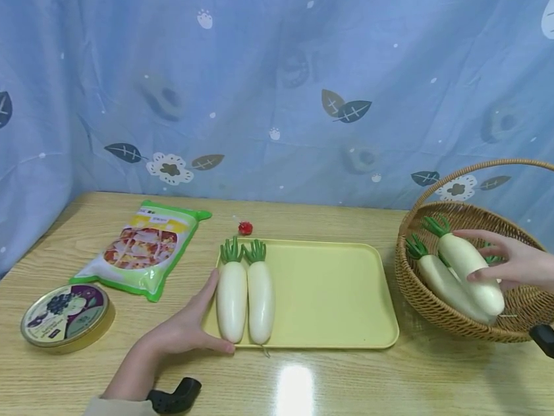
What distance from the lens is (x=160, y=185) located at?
700 millimetres

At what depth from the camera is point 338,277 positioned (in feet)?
1.787

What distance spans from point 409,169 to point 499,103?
20.4cm

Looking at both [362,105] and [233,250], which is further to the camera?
[233,250]

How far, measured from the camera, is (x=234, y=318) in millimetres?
468

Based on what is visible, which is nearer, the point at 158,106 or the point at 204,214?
the point at 158,106

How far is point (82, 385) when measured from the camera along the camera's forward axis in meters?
0.434

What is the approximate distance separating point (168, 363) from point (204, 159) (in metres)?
0.390

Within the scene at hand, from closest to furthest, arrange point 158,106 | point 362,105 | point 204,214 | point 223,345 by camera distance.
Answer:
point 223,345
point 362,105
point 158,106
point 204,214

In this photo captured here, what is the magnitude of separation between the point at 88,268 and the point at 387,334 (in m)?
0.487

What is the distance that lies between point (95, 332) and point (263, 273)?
0.247 metres

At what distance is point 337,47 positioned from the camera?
0.456 meters

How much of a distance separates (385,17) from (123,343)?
2.091 ft

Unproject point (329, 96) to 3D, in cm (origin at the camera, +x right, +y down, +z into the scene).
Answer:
(9.0, -21.0, 51.1)

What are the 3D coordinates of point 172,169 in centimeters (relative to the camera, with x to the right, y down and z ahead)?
(-21.0, -8.8, 65.7)

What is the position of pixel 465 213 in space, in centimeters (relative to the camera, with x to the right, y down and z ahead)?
(37.3, 1.3, 56.7)

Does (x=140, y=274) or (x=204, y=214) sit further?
(x=204, y=214)

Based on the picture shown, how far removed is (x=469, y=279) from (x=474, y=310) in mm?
64

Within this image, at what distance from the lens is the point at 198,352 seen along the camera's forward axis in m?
0.455

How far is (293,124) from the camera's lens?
0.559 m

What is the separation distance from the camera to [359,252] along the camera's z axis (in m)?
0.590

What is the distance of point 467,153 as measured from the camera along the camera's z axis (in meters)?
0.580

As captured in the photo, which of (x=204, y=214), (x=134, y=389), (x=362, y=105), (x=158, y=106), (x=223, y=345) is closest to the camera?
(x=134, y=389)
